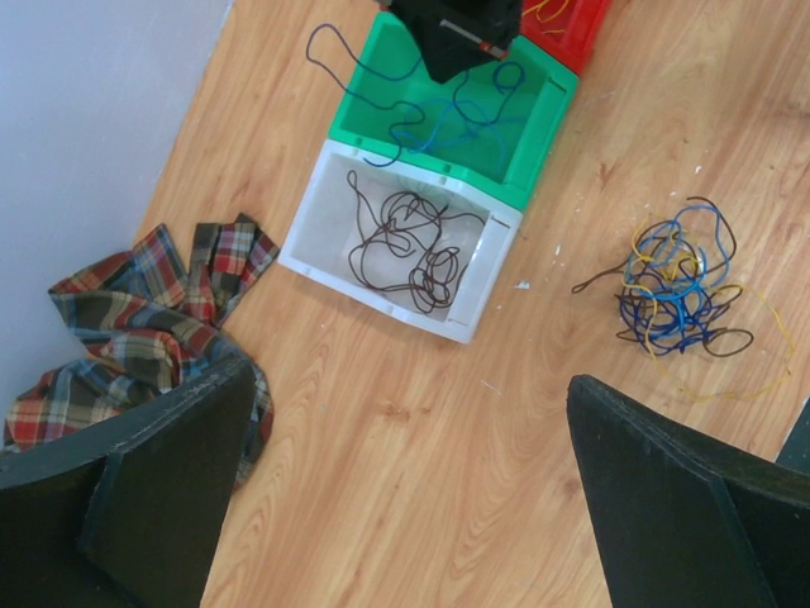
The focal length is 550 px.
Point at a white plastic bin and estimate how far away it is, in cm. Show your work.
Location: (324, 233)
Edges: (304, 198), (495, 278)
Size in pixels = sqrt((495 - 304)^2 + (278 - 198)^2) = 207 px
Actual size ≈ 18.4 cm
Depth = focal length * actual size / size in pixels = 550 * 18.4 / 207 = 48.9 cm
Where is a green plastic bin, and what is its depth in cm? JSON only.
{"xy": [548, 85], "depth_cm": 44.6}
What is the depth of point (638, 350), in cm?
43.9
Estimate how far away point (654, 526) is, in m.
0.094
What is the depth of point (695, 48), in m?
0.446
